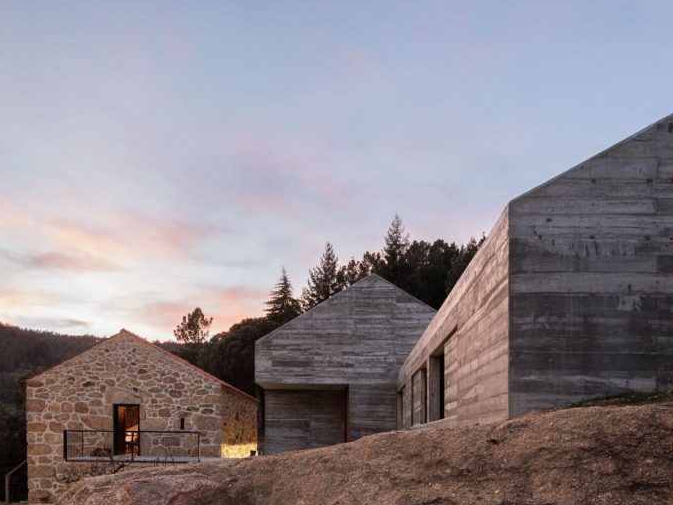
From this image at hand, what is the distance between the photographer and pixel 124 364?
17495 millimetres

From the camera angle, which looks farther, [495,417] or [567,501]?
[495,417]

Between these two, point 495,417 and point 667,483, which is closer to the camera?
point 667,483

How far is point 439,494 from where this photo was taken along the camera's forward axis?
13.3 ft

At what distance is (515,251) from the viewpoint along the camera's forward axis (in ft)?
17.9

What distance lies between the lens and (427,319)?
58.6 feet

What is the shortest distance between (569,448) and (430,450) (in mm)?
1106

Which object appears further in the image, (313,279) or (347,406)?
(313,279)

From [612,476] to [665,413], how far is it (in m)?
0.70

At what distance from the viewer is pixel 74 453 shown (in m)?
17.2

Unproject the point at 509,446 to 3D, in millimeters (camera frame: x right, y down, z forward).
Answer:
(1170, 1313, 4237)

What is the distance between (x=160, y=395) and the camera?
17396 millimetres

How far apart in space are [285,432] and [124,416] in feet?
16.6

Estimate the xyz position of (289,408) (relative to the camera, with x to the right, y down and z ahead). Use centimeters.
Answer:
(-153, 508, 2045)

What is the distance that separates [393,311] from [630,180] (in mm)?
12548

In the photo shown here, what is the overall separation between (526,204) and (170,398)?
14160 millimetres

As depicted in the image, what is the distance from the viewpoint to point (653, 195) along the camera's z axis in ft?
18.4

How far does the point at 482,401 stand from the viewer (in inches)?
243

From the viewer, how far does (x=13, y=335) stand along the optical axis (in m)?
44.7

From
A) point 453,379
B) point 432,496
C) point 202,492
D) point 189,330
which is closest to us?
point 432,496

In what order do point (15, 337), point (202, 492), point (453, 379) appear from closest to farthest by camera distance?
point (202, 492), point (453, 379), point (15, 337)

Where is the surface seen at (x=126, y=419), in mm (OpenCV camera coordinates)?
(-6248, 4975, 18733)

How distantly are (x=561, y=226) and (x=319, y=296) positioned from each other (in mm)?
42585
